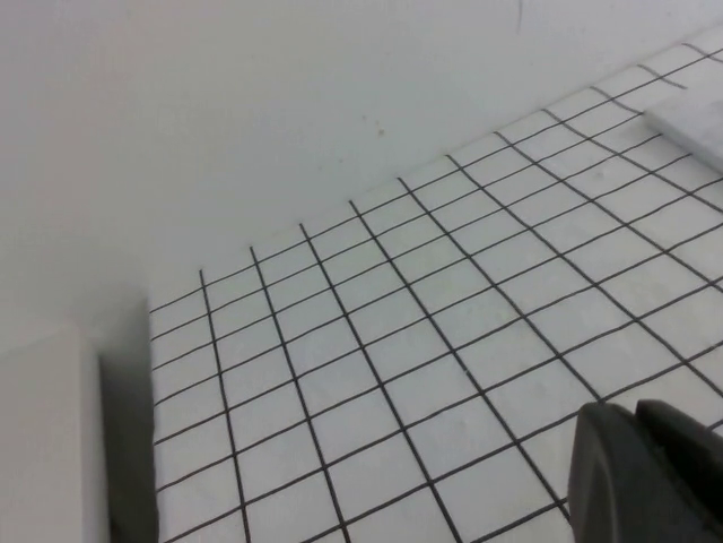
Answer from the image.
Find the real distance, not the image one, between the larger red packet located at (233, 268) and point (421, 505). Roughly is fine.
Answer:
not in frame
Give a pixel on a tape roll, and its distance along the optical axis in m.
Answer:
not in view
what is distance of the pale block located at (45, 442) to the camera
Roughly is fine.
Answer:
approx. 0.50 meters
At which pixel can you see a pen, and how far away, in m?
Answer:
not found
